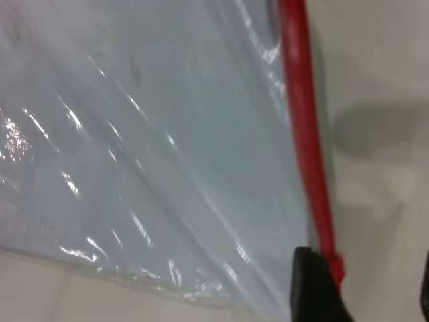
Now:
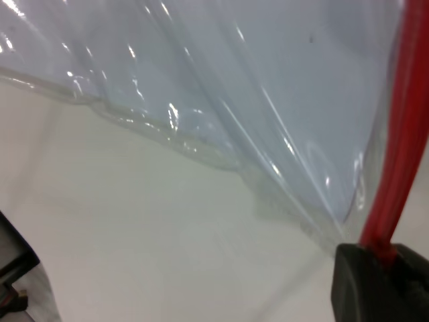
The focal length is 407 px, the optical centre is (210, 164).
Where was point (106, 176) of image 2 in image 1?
out of view
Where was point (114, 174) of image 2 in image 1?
out of view
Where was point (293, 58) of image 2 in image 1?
[267, 258]
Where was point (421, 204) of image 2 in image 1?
out of view
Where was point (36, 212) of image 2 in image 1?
out of view
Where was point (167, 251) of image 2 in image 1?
out of view
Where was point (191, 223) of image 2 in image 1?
out of view
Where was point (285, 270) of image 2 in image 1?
out of view
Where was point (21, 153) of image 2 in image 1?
out of view
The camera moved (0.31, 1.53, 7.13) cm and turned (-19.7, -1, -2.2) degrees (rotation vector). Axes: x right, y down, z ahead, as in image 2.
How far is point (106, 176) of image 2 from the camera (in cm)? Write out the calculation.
Match in image 1: out of view, so can't triangulate
Depth by eye ≈ 20.8 cm
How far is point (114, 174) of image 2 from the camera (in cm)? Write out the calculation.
Match in image 1: out of view, so can't triangulate
Depth by eye ≈ 20.6 cm
